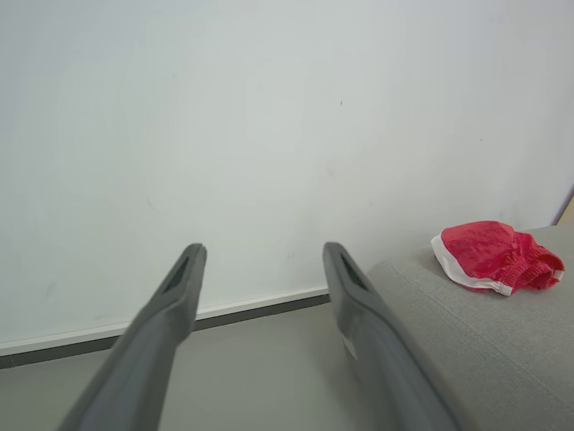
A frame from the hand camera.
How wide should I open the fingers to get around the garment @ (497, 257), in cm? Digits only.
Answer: 11.2
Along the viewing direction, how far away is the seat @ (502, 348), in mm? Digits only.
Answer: 407
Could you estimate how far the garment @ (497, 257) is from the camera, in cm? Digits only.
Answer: 46.2
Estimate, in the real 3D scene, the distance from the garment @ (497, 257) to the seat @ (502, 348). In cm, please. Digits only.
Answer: 14.3
